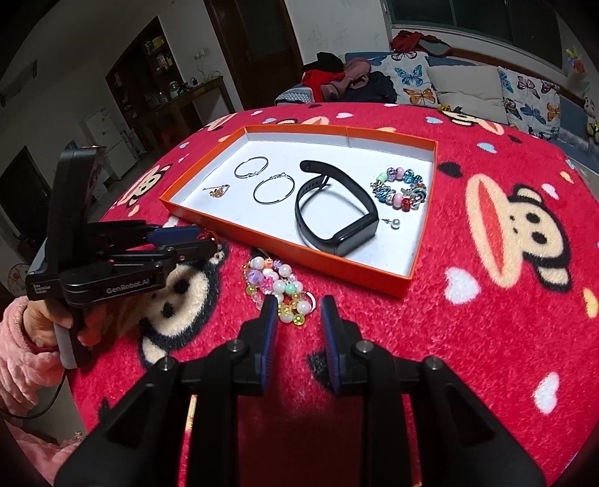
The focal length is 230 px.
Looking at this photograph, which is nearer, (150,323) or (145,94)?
(150,323)

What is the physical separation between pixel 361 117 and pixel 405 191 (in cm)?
22.0

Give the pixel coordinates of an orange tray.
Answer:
(285, 240)

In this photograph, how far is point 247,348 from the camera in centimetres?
7.9

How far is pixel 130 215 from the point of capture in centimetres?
33.8

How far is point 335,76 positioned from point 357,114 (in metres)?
1.184

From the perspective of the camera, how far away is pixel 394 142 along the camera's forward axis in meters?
0.242

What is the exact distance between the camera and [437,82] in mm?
1075

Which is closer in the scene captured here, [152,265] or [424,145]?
[152,265]

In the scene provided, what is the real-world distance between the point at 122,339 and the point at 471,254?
13.06 inches

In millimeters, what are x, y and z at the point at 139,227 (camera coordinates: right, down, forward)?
(-159, -16, 186)

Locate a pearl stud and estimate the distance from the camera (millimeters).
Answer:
(395, 224), 186 millimeters

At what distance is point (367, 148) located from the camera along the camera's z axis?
268 mm

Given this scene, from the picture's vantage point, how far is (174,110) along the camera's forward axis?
1.683m

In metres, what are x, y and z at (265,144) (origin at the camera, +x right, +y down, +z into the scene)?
(-0.055, -0.158, 0.338)

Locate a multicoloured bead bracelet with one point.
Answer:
(400, 188)

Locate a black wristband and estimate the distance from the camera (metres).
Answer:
(333, 208), 0.214 metres

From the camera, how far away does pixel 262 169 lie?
28.8 centimetres

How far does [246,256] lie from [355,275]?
99 mm

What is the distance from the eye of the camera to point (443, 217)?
180 mm

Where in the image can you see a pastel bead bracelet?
(279, 287)

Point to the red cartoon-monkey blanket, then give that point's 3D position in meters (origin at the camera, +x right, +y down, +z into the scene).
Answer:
(487, 281), at (0.143, 0.028, 0.131)

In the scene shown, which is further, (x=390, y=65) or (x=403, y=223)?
(x=390, y=65)
